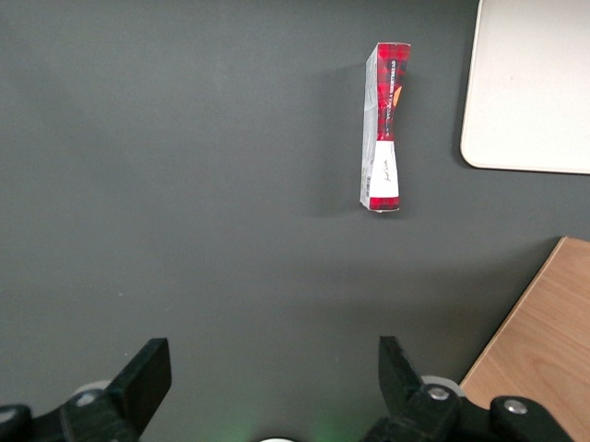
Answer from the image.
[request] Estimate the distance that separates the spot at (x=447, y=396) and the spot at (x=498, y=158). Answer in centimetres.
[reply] 54.8 centimetres.
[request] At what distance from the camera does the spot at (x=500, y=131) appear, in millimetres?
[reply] 545 millimetres.
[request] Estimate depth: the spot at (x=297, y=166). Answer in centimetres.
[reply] 55.9 centimetres.
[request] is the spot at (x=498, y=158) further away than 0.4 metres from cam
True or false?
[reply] True.
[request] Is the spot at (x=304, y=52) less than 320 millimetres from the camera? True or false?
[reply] False.
